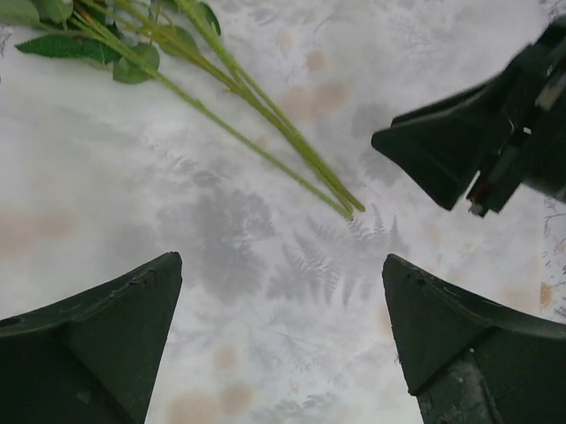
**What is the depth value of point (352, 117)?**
0.359m

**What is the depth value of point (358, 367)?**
0.340m

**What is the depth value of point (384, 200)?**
0.360m

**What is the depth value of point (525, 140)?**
0.173m

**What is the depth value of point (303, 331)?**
0.331m

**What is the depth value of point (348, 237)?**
0.348m

